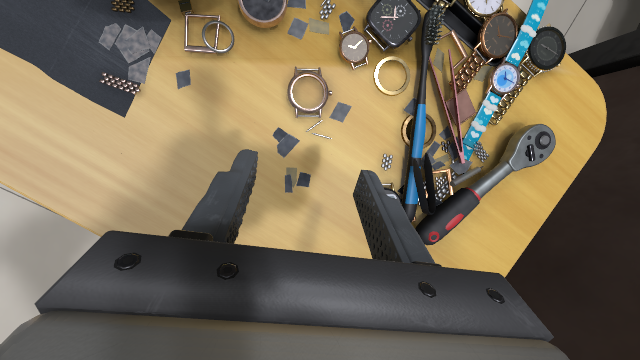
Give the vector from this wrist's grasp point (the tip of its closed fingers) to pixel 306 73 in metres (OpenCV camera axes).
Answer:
(-0.005, -0.095, 0.074)

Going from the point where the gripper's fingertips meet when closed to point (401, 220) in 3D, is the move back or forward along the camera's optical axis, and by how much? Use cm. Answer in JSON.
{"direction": "back", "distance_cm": 4.0}

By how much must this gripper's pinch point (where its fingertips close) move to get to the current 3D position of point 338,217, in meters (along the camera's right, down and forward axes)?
(0.026, 0.042, 0.101)

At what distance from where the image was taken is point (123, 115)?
0.219 metres

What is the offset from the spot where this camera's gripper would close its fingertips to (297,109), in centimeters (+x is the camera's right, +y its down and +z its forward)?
(-1.4, -6.3, 7.8)

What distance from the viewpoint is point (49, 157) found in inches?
8.48

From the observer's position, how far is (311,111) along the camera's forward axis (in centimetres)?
23.1

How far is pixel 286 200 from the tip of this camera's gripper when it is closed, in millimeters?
99

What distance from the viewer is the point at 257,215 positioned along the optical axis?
24.3cm

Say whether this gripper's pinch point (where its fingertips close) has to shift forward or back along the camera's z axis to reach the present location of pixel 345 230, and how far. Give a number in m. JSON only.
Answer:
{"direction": "forward", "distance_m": 0.103}

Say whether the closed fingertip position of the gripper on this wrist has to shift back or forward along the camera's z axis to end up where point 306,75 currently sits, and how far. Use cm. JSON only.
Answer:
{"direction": "forward", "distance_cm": 7.7}

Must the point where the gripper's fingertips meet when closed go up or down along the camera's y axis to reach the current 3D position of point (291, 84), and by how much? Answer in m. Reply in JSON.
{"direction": "up", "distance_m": 0.085}

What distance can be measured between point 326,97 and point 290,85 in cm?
3.5

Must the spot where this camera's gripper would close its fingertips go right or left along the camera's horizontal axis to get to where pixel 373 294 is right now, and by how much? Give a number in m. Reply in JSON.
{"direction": "right", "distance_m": 0.020}

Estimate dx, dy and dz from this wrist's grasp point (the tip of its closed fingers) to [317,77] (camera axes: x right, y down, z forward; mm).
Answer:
(5, -93, 78)

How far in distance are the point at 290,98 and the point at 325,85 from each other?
0.035 m

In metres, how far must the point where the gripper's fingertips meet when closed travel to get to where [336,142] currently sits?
0.101

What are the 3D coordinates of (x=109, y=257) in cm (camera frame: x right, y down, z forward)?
(-4.5, 1.7, 5.2)

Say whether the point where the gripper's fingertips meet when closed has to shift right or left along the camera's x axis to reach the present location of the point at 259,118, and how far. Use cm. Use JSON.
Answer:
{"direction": "left", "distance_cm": 5.0}

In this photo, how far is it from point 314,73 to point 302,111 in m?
0.036
